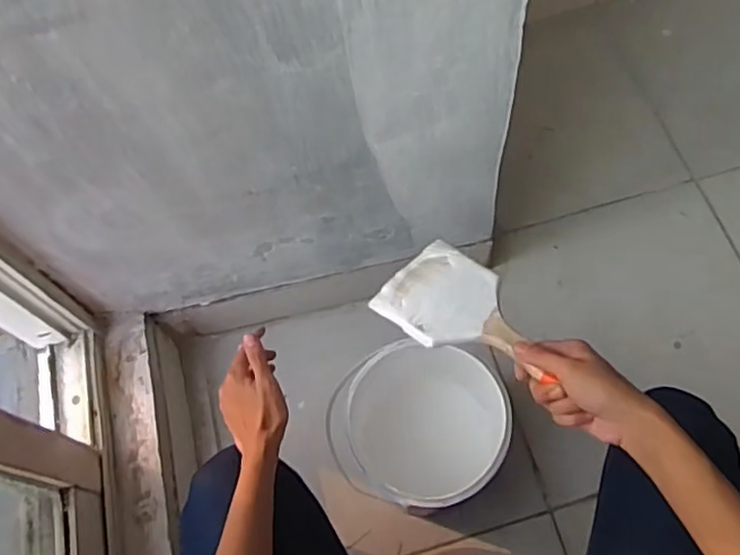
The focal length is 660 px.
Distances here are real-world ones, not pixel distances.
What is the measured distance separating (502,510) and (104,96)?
656mm

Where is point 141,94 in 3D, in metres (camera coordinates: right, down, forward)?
(-0.182, -0.147, 0.542)

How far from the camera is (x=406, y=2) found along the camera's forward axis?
0.517 meters

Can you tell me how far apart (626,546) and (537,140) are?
2.142 feet

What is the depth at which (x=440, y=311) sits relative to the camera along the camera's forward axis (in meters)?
0.607

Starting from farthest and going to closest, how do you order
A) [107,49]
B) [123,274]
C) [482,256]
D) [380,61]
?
1. [482,256]
2. [123,274]
3. [380,61]
4. [107,49]

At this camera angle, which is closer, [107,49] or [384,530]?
[107,49]

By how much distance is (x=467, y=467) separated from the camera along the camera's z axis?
0.830 m

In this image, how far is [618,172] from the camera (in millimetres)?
1033

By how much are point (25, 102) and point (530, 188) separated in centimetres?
73.2

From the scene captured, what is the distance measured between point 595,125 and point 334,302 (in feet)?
1.681

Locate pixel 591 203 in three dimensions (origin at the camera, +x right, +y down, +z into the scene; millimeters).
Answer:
(350, -117, 1022)

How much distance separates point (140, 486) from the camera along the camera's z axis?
76.6 centimetres

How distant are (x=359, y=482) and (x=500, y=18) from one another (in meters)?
0.471

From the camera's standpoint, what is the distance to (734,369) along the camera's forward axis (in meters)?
0.885

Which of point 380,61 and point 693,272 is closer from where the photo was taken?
point 380,61

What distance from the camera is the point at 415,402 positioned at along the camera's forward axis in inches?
33.21

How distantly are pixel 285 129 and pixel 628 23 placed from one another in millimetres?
816

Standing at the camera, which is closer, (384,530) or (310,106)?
(310,106)

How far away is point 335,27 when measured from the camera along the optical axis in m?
0.526

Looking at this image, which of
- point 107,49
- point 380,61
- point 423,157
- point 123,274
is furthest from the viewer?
point 123,274

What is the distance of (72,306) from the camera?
0.795 meters

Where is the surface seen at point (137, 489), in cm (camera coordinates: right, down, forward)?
(-26.2, 23.9, 76.5)
